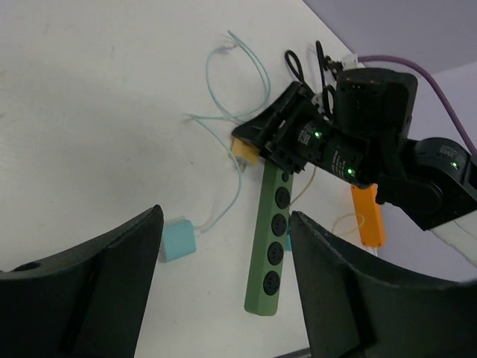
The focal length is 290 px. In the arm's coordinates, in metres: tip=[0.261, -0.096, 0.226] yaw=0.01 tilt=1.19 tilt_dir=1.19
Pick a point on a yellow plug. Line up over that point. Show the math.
Yellow plug: at (246, 153)
Where the gripper would land: (89, 218)
Error right in the picture: about 0.209 m
Error up in the picture: about 0.105 m
Picture right, in the arm's axes = (cos(yaw), sin(yaw)) = (cos(0.01), sin(0.01)) = (1.000, 0.010)
Picture up, in the arm's axes = (-sin(yaw), cos(yaw)) = (-0.010, 1.000)
Move = error right * picture right + error up * picture up = 0.209 * (1.000, 0.010) + 0.105 * (-0.010, 1.000) = (0.208, 0.107) m
Target = tip + move = (0.261, -0.096) + (0.208, 0.107) = (0.469, 0.011) m
Distance to move = sqrt(0.208^2 + 0.107^2) = 0.234 m
Lined up before moving (within 0.02 m)? 0.234 >= 0.02, so no
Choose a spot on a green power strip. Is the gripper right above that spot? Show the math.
Green power strip: at (273, 206)
Where the gripper would land: (89, 218)
Error right in the picture: about 0.261 m
Error up in the picture: about 0.025 m
Picture right, in the arm's axes = (cos(yaw), sin(yaw)) = (cos(0.01), sin(0.01)) = (1.000, 0.010)
Picture up, in the arm's axes = (-sin(yaw), cos(yaw)) = (-0.010, 1.000)
Move = error right * picture right + error up * picture up = 0.261 * (1.000, 0.010) + 0.025 * (-0.010, 1.000) = (0.261, 0.028) m
Target = tip + move = (0.261, -0.096) + (0.261, 0.028) = (0.522, -0.068) m
Distance to move = sqrt(0.261^2 + 0.028^2) = 0.262 m
Lined up (within 0.02 m)? 0.262 >= 0.02, so no
